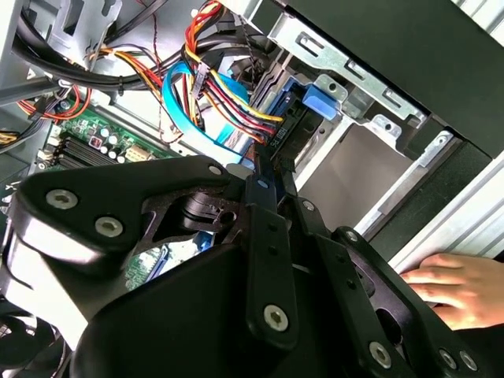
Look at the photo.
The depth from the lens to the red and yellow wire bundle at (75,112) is 11 inches.
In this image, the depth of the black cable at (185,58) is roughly 6 inches.
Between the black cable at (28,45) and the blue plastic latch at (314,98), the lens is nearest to the blue plastic latch.
